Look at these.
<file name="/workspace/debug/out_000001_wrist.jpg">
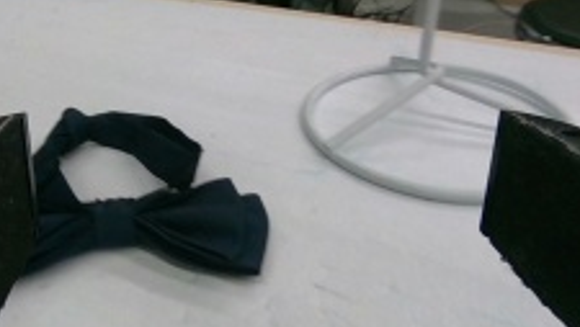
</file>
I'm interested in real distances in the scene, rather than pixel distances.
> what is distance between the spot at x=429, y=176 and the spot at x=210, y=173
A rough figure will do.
99 millimetres.
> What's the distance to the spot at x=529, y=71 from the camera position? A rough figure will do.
357 millimetres.
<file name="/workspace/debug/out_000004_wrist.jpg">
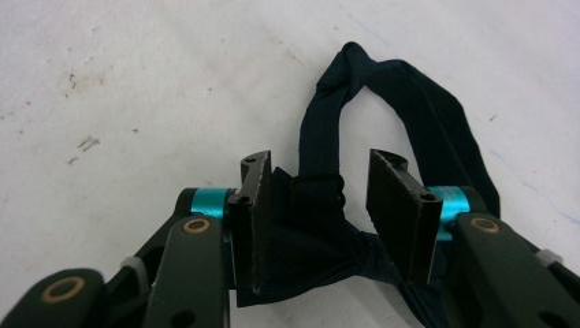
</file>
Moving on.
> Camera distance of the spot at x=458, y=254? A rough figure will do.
64 millimetres.
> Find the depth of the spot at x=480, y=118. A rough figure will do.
141 millimetres.
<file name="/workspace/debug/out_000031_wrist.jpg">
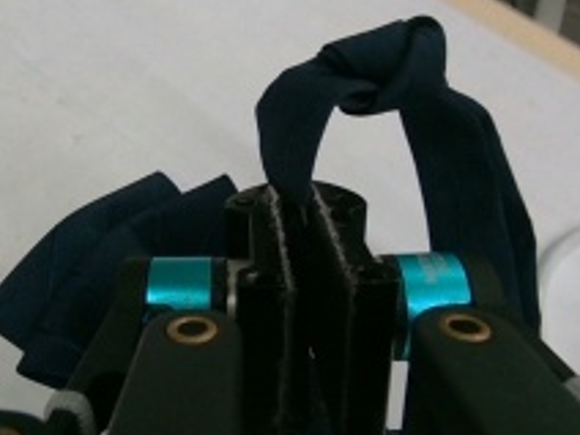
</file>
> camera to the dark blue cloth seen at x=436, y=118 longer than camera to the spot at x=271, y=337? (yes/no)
Yes.
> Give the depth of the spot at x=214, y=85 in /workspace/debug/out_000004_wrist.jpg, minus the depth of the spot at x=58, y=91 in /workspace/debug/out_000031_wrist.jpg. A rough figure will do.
-94 millimetres.
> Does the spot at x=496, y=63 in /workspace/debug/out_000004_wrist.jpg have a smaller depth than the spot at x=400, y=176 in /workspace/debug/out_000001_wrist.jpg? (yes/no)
Yes.
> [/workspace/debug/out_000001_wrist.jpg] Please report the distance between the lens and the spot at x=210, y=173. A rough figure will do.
265 millimetres.
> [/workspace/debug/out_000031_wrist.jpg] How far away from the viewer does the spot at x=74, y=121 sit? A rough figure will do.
228 millimetres.
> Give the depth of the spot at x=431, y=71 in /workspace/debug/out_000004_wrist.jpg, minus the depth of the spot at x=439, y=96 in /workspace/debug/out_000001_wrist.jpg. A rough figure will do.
-183 millimetres.
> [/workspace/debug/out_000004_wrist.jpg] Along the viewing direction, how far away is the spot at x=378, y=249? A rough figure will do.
97 millimetres.
